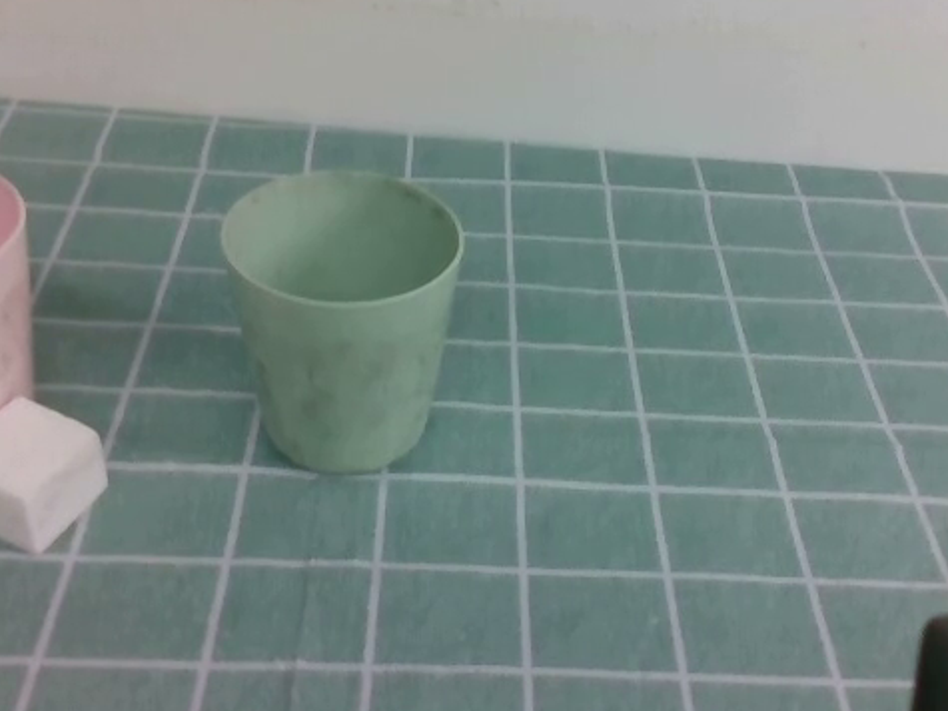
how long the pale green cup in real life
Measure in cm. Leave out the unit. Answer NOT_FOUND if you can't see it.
10.7
